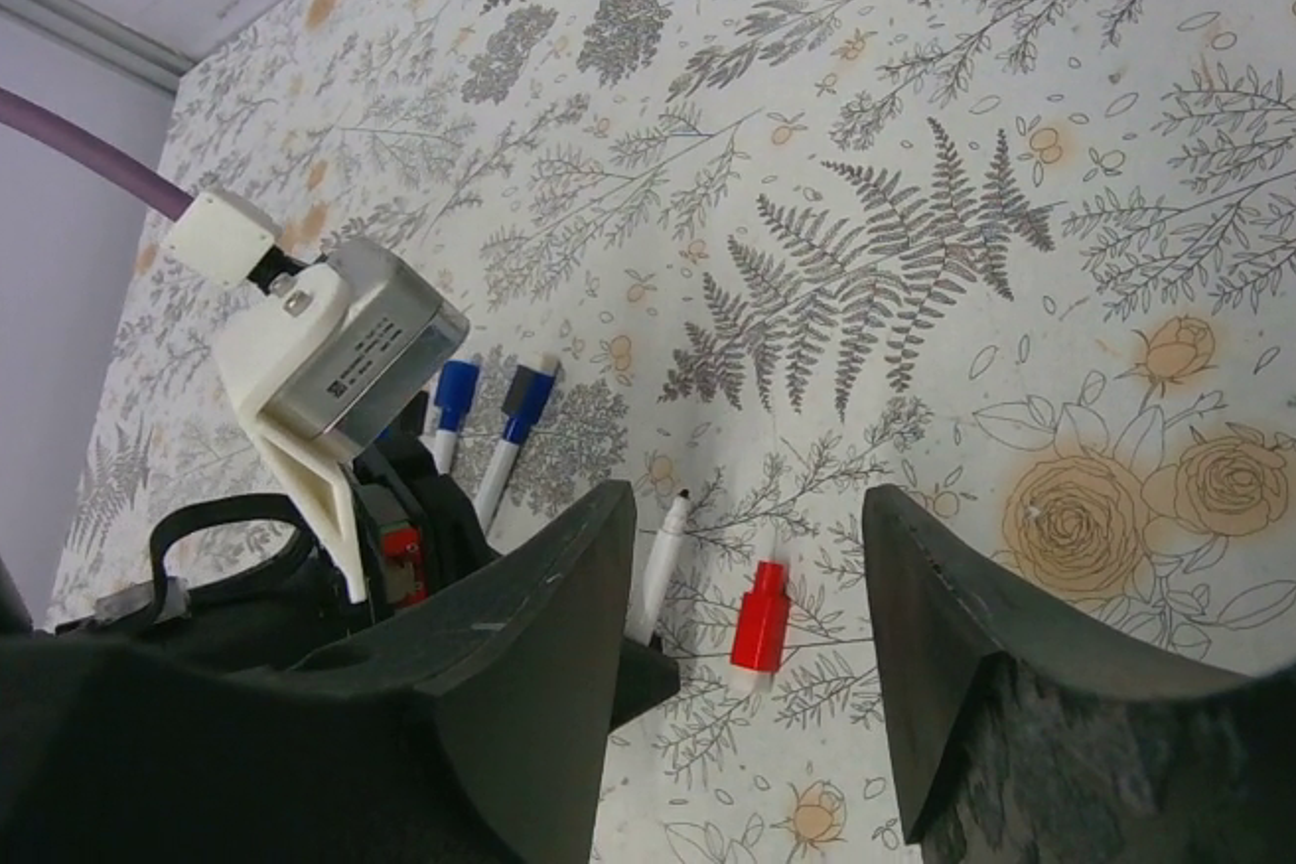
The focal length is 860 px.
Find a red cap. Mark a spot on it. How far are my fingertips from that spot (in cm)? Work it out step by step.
Where the fingertips would meet: at (747, 505), depth ≈ 14.9 cm
Red cap: at (764, 616), depth ≈ 27.4 cm
Forward = object depth - fingertip depth = 27.4 - 14.9 = 12.5 cm
Right of the fingertips ≈ 0.5 cm
Down from the fingertips ≈ 5.1 cm
Straight-line distance = sqrt(forward^2 + right^2 + down^2) = sqrt(12.5^2 + 0.5^2 + 5.1^2) = 13.5 cm
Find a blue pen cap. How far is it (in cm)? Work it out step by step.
Position in the image: (450, 405)
Edges: (445, 429), (462, 362)
Size in pixels = sqrt((462 - 445)^2 + (429 - 362)^2) = 69 px
Actual size ≈ 3.2 cm
Distance = focal length * actual size / size in pixels = 860 * 3.2 / 69 = 39.9 cm
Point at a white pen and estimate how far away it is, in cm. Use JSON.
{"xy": [671, 537], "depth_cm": 31.6}
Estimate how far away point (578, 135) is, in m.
0.411
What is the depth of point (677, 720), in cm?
29.5
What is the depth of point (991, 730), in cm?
7.1
